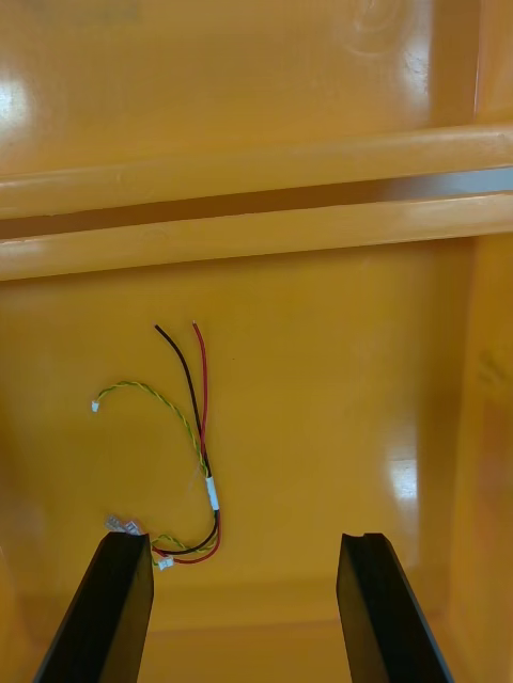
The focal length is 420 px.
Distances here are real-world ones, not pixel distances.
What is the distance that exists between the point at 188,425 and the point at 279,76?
0.625 feet

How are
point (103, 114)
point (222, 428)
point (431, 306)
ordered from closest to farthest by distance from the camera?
1. point (103, 114)
2. point (431, 306)
3. point (222, 428)

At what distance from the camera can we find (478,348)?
0.231 meters

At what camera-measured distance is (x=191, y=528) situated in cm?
27.7

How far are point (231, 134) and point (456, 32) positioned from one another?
113 mm

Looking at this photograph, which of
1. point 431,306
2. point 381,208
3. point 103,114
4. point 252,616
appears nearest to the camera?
point 381,208

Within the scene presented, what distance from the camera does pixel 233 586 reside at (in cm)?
29.3

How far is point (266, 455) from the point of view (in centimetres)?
26.0

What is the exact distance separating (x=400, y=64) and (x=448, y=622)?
351 mm

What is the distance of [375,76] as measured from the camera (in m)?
0.197

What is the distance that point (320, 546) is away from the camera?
0.283 meters

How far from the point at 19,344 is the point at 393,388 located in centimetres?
21.5

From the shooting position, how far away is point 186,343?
236 millimetres

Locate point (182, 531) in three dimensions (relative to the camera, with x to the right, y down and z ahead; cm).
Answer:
(-4.3, 12.6, 27.7)

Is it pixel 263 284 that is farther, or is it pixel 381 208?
pixel 263 284

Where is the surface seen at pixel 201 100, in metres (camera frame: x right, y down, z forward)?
(-0.022, -0.115, 0.199)

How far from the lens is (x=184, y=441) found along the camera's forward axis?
0.840 ft

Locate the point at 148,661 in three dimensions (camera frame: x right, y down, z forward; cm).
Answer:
(-7.0, 22.7, 29.5)

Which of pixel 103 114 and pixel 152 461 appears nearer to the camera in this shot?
pixel 103 114

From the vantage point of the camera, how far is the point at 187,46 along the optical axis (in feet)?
0.631

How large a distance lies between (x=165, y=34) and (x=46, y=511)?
28.0 centimetres

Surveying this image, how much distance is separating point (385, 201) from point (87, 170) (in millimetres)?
108

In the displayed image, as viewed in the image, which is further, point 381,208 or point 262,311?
point 262,311
